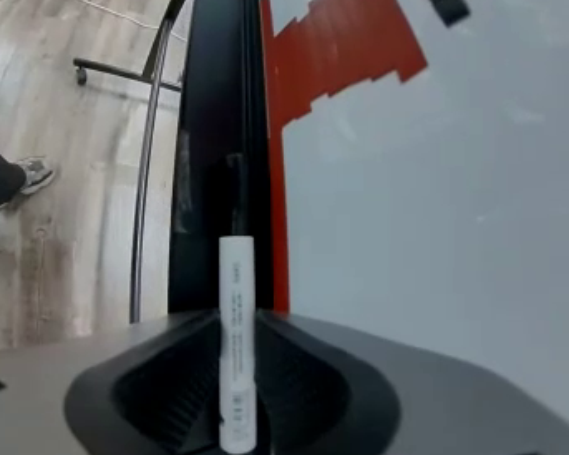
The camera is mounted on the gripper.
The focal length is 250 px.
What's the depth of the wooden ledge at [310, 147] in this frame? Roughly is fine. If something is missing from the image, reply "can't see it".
can't see it
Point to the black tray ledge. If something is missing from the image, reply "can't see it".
[211, 97]
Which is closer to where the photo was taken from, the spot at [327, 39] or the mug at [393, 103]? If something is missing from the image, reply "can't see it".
can't see it
